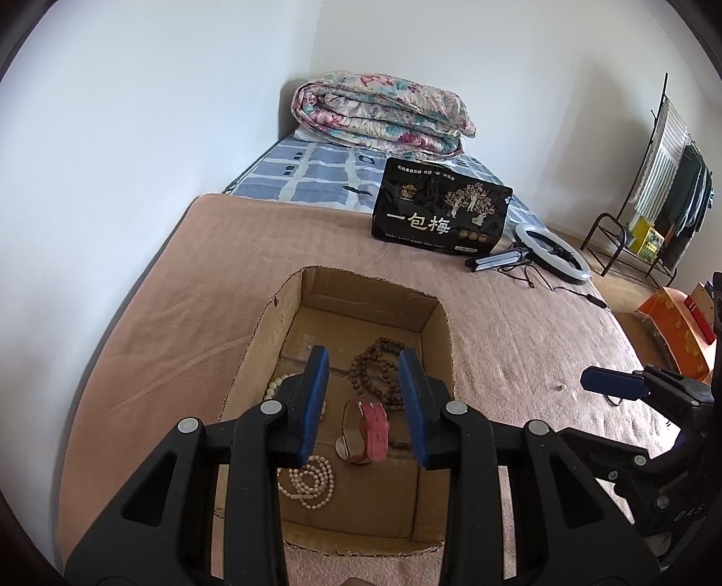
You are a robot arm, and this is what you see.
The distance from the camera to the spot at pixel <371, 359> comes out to twenty-eight centimetres.
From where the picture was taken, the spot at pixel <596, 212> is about one hundred sixty-five centimetres away.
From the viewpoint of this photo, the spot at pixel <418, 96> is eighty-seven centimetres away.
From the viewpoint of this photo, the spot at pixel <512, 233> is sixty-seven centimetres away.
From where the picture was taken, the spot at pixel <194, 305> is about thirty centimetres away.
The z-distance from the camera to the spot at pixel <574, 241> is one hundred seventy-four centimetres.
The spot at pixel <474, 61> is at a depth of one hundred eight centimetres.
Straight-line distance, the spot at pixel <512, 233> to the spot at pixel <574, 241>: one hundred seventy centimetres.
